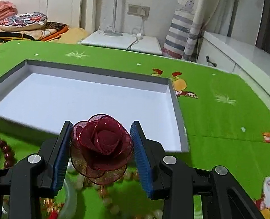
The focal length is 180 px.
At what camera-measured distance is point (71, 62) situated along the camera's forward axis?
396mm

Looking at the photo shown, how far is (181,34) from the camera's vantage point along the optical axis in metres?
1.03

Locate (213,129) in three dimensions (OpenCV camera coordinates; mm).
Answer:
(132, 36, 273)

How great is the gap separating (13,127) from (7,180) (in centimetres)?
14.7

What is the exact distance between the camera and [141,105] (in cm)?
29.1

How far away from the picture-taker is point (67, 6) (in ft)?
3.96

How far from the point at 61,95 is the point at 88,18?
125.9cm

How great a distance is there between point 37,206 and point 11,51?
51.6cm

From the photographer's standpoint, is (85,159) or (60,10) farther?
(60,10)

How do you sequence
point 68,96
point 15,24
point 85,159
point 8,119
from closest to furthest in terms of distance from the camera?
point 85,159 → point 8,119 → point 68,96 → point 15,24

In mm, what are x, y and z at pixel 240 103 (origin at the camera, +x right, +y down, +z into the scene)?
(250, -4, 359)

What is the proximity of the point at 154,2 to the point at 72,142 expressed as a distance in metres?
1.43

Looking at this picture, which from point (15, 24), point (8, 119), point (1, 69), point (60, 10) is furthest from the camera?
point (60, 10)

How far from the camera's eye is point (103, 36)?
1202mm

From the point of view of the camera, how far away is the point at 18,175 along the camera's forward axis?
0.189 ft

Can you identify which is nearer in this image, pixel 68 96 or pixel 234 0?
pixel 68 96

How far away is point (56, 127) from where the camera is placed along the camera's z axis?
0.22 metres

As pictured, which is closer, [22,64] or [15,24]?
[22,64]

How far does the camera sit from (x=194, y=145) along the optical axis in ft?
0.78

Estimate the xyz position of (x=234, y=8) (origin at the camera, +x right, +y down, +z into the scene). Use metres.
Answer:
(0.612, -0.537, 0.779)

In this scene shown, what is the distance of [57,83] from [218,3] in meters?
0.91

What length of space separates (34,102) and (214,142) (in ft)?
0.94

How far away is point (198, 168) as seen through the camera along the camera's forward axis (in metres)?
0.21
